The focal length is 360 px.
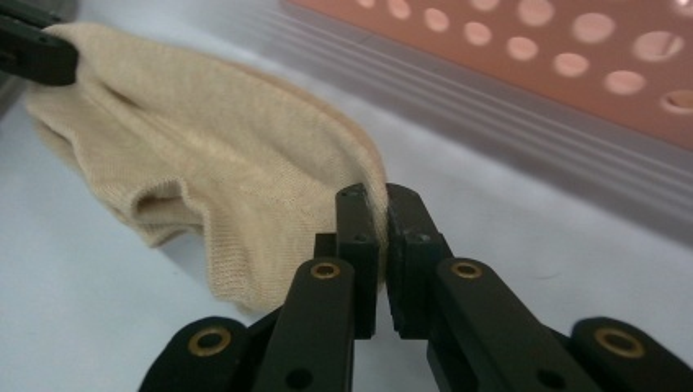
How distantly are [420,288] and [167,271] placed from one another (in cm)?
10.9

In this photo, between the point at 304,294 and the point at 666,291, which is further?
the point at 666,291

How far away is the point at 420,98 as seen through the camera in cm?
14.0

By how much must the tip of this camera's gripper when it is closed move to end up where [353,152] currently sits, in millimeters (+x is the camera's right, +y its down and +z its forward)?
(-6, -19, -13)

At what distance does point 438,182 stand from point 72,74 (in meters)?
0.17

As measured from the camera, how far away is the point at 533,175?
122 millimetres

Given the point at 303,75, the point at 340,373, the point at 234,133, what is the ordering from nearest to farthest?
the point at 340,373
the point at 234,133
the point at 303,75

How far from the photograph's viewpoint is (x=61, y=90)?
16.6cm

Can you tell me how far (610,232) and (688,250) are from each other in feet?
0.07

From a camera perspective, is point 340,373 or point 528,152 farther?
point 528,152

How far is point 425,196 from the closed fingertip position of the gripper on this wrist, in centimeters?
2.6

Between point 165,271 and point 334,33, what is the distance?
0.12 metres

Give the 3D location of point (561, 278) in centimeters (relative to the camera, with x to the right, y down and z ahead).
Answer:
(6.8, 2.6, 11.1)

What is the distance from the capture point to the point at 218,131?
0.451ft

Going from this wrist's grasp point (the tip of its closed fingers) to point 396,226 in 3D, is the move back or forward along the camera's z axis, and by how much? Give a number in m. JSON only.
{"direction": "back", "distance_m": 0.029}

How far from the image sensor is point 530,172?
0.12 m

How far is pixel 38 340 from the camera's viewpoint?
14.4 centimetres

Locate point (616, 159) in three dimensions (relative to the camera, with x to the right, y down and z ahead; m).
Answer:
(0.091, -0.012, 0.118)

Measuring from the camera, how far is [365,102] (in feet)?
0.48

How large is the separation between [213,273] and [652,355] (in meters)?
0.10

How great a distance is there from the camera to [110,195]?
117mm

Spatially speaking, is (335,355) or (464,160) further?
(464,160)

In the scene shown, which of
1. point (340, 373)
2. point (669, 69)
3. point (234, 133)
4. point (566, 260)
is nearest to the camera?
point (340, 373)

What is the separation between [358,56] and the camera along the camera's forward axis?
15.3cm

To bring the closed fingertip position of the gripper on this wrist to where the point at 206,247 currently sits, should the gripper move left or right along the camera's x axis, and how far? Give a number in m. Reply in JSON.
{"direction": "left", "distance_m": 0.052}

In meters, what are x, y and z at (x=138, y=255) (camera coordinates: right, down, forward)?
(-0.086, 0.025, 0.146)
